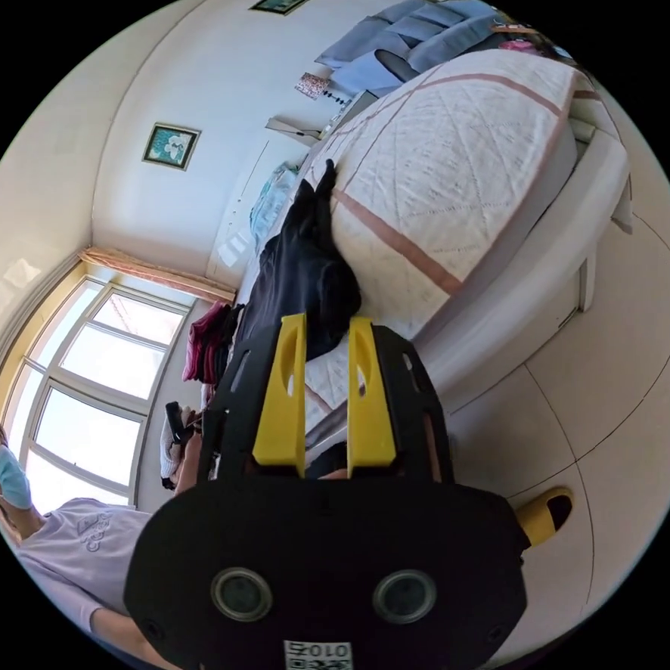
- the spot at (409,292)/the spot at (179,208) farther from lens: The spot at (179,208).
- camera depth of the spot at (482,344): 0.2 m.
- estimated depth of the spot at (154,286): 2.1 m.
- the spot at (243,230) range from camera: 2.2 m.
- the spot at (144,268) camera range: 1.9 m.
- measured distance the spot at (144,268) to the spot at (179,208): 0.9 m.
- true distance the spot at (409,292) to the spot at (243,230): 2.6 m.
